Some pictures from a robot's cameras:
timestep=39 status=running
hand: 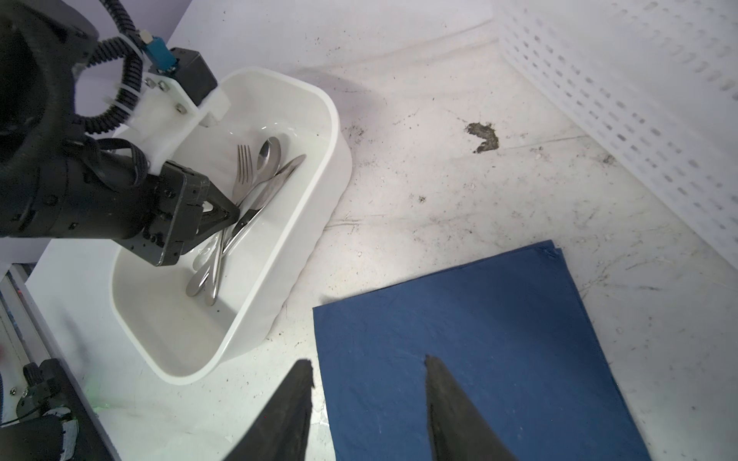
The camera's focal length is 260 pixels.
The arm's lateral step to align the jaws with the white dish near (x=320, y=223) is 3.8 cm left.
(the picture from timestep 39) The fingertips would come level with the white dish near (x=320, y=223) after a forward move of 14.5 cm.
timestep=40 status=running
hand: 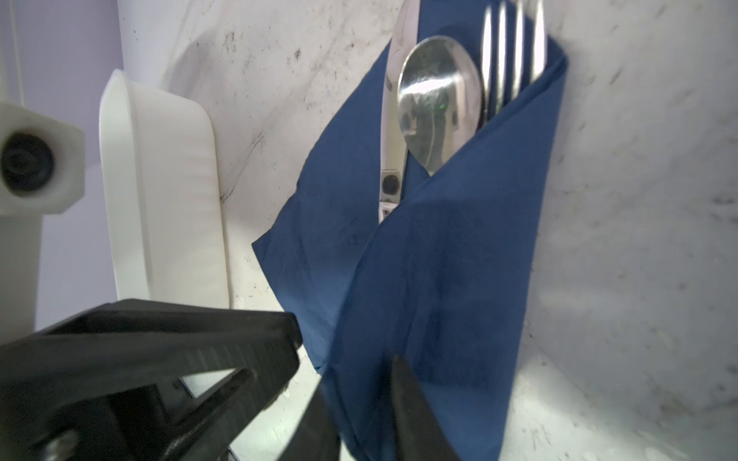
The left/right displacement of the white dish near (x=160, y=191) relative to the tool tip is 16.7 cm left.
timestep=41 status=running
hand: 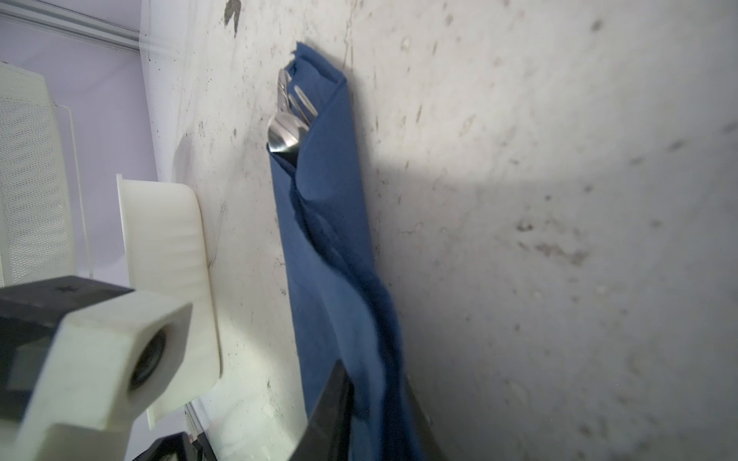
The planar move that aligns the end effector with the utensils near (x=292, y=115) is 2.7 cm left and 7.7 cm up.
